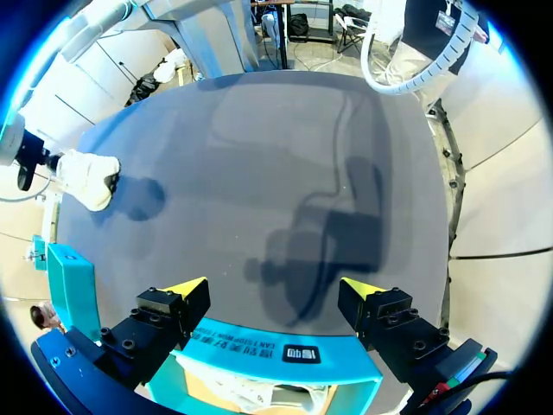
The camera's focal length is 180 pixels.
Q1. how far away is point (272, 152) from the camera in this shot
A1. 35.8 centimeters

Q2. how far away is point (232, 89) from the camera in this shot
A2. 41.5 centimeters

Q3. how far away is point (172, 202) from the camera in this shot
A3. 36.2 centimeters

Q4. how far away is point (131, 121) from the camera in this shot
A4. 46.1 centimeters

